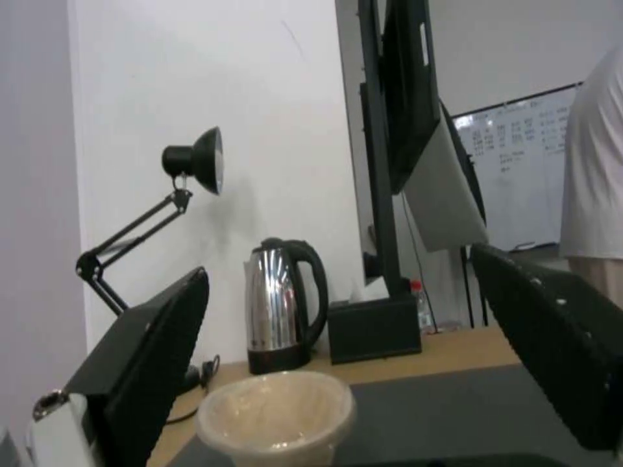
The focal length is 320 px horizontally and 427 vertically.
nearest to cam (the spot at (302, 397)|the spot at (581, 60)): The spot at (302, 397).
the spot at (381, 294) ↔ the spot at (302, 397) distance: 1.3 ft.
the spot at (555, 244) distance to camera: 7.9 ft.
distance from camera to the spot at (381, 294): 2.5 ft.
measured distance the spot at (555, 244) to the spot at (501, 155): 2.1 ft.
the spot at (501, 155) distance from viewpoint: 8.1 ft.
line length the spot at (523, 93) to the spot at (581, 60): 1.5 ft.
